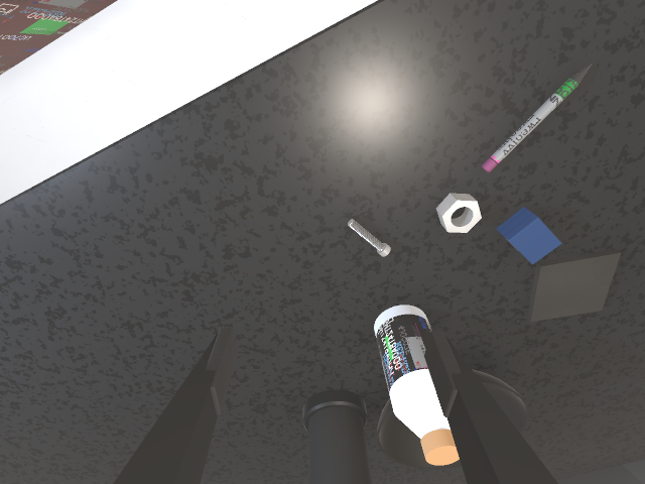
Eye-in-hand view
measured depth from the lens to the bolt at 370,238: 31.2 cm
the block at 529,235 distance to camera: 29.9 cm
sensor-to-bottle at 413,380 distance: 28.9 cm
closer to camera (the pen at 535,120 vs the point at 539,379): the pen at 535,120
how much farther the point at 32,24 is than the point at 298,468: 14.8 cm
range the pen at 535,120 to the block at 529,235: 10.1 cm
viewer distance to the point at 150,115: 92.5 cm
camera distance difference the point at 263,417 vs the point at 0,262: 14.8 cm
